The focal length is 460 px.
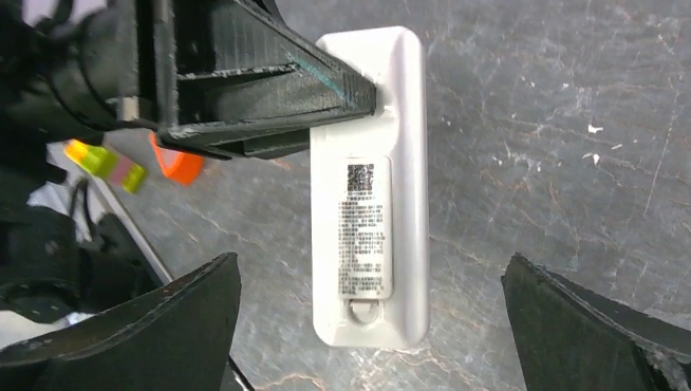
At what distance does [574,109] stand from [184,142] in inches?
11.94

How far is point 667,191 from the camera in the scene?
1.016ft

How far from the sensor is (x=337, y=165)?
187 millimetres

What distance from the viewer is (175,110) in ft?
0.612

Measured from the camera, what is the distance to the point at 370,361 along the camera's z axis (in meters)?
0.364

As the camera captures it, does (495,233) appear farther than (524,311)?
Yes

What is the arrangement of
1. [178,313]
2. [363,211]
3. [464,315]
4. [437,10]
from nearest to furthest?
[178,313]
[363,211]
[464,315]
[437,10]

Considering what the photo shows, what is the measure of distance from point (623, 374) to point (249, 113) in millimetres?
160

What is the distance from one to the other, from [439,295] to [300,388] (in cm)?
14.2

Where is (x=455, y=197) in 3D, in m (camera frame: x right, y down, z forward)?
(0.093, 0.001, 0.378)

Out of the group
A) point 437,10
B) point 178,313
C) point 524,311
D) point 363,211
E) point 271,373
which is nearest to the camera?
point 178,313

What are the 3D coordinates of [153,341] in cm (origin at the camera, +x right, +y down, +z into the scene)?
(-3.8, 2.9, 9.3)

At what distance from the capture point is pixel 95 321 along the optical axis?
0.094m

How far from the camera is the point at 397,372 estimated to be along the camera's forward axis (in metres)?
0.351

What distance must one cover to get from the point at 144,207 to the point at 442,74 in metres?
0.362

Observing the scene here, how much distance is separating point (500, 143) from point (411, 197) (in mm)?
225

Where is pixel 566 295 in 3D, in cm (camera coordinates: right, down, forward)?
(5.1, 2.3, 10.1)

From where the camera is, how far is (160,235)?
51.2cm

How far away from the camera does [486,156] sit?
0.378 metres

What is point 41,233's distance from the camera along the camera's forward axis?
1.295 ft

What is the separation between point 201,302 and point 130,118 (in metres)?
0.100

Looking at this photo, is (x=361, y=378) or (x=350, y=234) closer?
(x=350, y=234)

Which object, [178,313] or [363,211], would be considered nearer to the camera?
[178,313]
